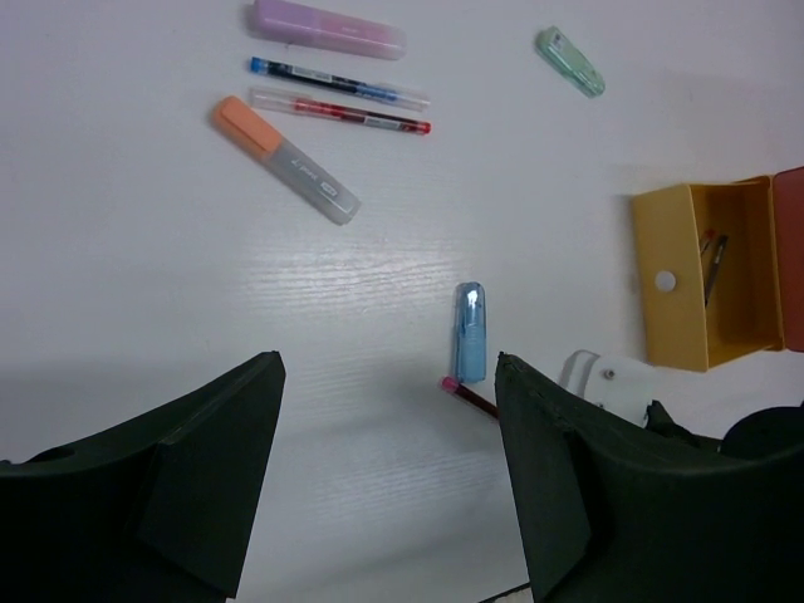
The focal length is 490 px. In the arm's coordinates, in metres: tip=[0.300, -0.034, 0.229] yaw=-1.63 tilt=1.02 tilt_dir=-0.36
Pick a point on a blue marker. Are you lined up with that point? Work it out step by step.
Blue marker: pixel (381, 93)
Going straight down, the gripper lands at: (261, 353)
Offset right in the picture ≈ 0.085 m
Offset up in the picture ≈ 0.201 m
Picture right, in the arm's axes = (cos(yaw), sin(yaw)) = (cos(-1.63), sin(-1.63)) = (-0.059, -0.998)
Picture up, in the arm's axes = (-sin(yaw), cos(yaw)) = (0.998, -0.059)
Move = offset right * picture right + offset up * picture up = 0.085 * (-0.059, -0.998) + 0.201 * (0.998, -0.059) = (0.196, -0.097) m
Goal = tip + move = (0.300, -0.034) + (0.196, -0.097) = (0.496, -0.131) m
Length of the move = sqrt(0.196^2 + (-0.097)^2) = 0.219 m
Lined up (within 0.02 m)? 0.219 >= 0.02, so no
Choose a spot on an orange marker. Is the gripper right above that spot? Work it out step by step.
Orange marker: pixel (235, 119)
Going straight down, the gripper lands at: (261, 353)
Offset right in the picture ≈ -0.024 m
Offset up in the picture ≈ 0.157 m
Picture right, in the arm's axes = (cos(yaw), sin(yaw)) = (cos(-1.63), sin(-1.63)) = (-0.059, -0.998)
Picture up, in the arm's axes = (-sin(yaw), cos(yaw)) = (0.998, -0.059)
Move = offset right * picture right + offset up * picture up = -0.024 * (-0.059, -0.998) + 0.157 * (0.998, -0.059) = (0.158, 0.015) m
Goal = tip + move = (0.300, -0.034) + (0.158, 0.015) = (0.458, -0.019) m
Length of the move = sqrt(0.158^2 + 0.015^2) = 0.159 m
Lined up (within 0.02 m)? 0.159 >= 0.02, so no
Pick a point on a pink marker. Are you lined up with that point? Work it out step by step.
Pink marker: pixel (285, 21)
Going straight down, the gripper lands at: (261, 353)
Offset right in the picture ≈ 0.007 m
Offset up in the picture ≈ 0.231 m
Picture right, in the arm's axes = (cos(yaw), sin(yaw)) = (cos(-1.63), sin(-1.63)) = (-0.059, -0.998)
Picture up, in the arm's axes = (-sin(yaw), cos(yaw)) = (0.998, -0.059)
Move = offset right * picture right + offset up * picture up = 0.007 * (-0.059, -0.998) + 0.231 * (0.998, -0.059) = (0.230, -0.021) m
Goal = tip + move = (0.300, -0.034) + (0.230, -0.021) = (0.530, -0.055) m
Length of the move = sqrt(0.230^2 + (-0.021)^2) = 0.231 m
Lined up (within 0.02 m)? 0.231 >= 0.02, so no
